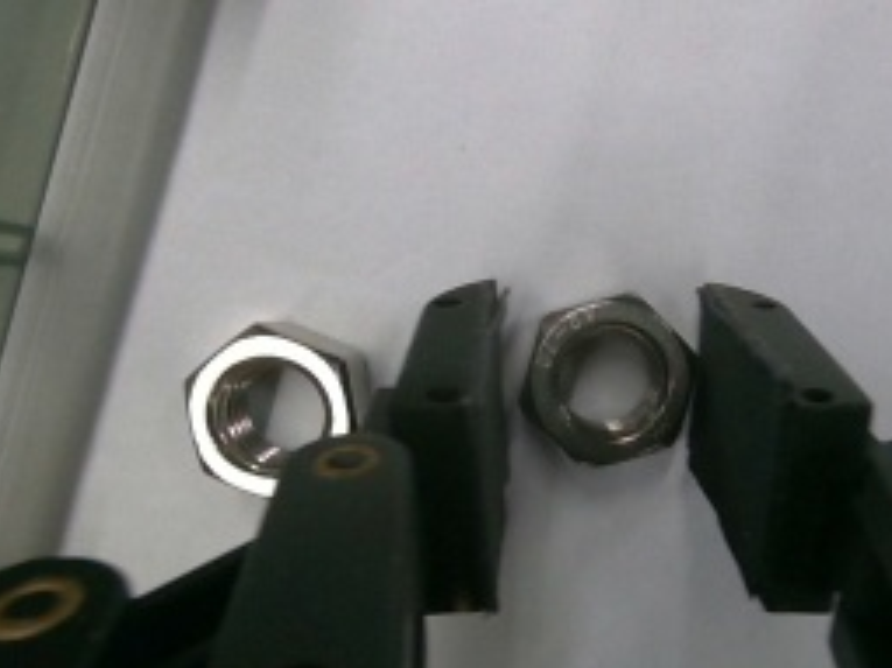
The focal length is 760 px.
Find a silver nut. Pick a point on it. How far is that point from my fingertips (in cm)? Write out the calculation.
Where the fingertips would meet: pixel (589, 387), depth ≈ 10.8 cm
Silver nut: pixel (603, 442), depth ≈ 9.5 cm
Ahead = object depth - fingertip depth = 9.5 - 10.8 = -1.3 cm
Right of the fingertips ≈ 0.1 cm
Down from the fingertips ≈ 0.7 cm
Total distance = sqrt(ahead^2 + right^2 + down^2) = sqrt((-1.3)^2 + 0.1^2 + 0.7^2) = 1.5 cm
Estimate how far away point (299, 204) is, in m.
0.103
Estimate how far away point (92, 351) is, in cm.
10.4
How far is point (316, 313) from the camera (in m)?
0.105
